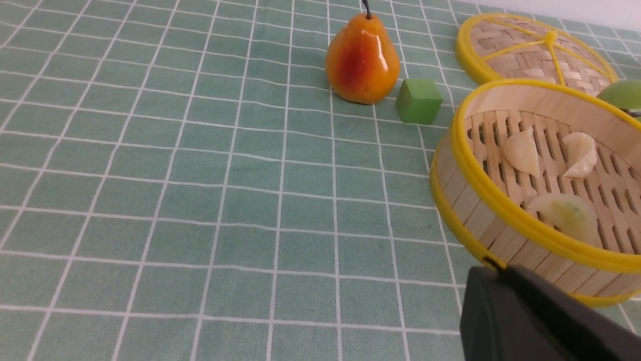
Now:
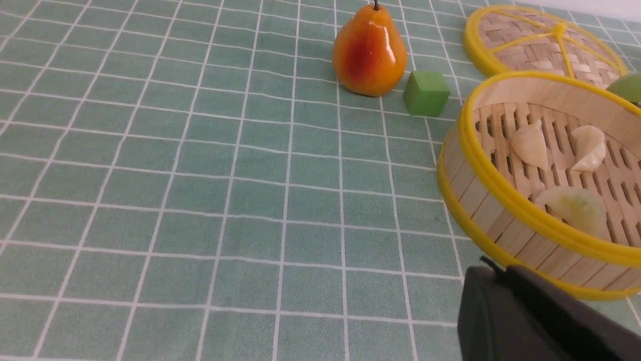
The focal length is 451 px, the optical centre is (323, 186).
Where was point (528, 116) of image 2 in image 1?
[519, 123]
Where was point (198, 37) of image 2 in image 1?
[191, 45]
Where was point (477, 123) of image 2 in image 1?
[470, 130]
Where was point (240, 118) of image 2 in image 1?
[234, 126]
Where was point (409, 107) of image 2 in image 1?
[402, 115]
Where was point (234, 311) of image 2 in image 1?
[227, 320]
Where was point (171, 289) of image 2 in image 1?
[164, 299]
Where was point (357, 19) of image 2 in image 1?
[349, 28]
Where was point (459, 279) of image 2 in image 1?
[453, 285]
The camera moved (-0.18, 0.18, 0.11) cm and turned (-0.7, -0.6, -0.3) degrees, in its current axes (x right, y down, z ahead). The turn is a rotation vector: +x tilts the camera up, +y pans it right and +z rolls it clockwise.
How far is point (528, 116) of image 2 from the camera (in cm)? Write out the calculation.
Same point in image 1: (519, 123)
Lens distortion: small
Corrected for the turn = (519, 123) rotated by (0.7, 0.6, 0.3) degrees = (525, 118)
Disparity in x = 525 − 528 = -3 px, too small to triangulate
Depth ≈ 47.8 cm
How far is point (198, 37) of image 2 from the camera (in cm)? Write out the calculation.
Same point in image 1: (191, 45)
Lens distortion: small
Corrected for the turn = (191, 45) rotated by (0.7, 0.6, 0.3) degrees = (196, 39)
Disparity in x = 196 − 198 = -2 px, too small to triangulate
Depth ≈ 51.4 cm
